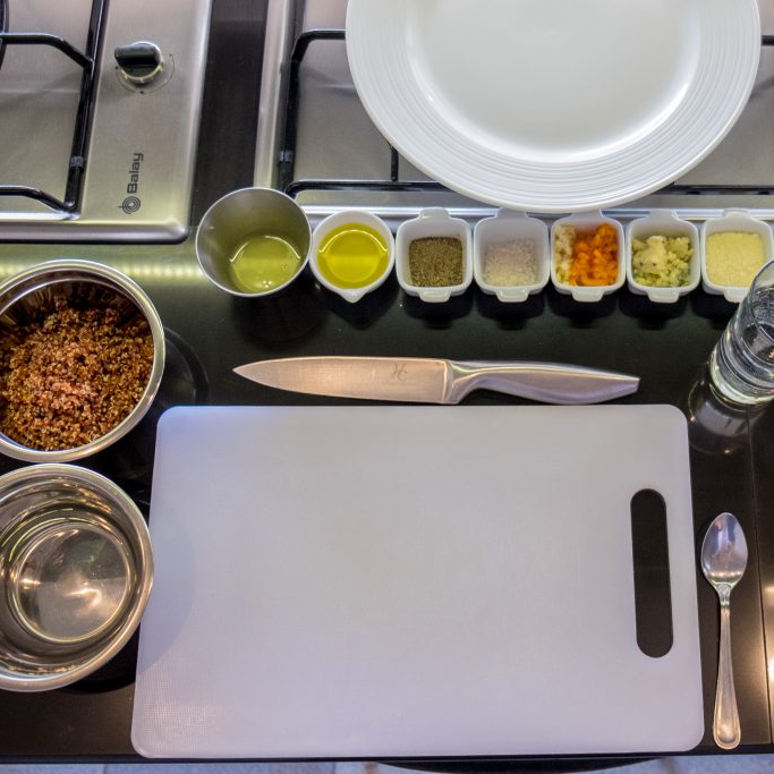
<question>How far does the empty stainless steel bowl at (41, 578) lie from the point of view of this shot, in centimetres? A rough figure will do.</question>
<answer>70 centimeters</answer>
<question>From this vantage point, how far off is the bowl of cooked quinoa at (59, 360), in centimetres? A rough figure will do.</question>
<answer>72 centimeters</answer>
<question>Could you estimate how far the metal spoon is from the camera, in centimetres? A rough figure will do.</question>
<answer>71 centimeters</answer>
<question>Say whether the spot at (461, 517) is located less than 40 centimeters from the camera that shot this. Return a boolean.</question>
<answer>False</answer>
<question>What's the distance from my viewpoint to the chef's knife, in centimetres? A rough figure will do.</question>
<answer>74 centimeters</answer>
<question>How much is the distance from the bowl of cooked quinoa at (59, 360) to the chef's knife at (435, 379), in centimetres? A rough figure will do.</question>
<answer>29 centimeters</answer>
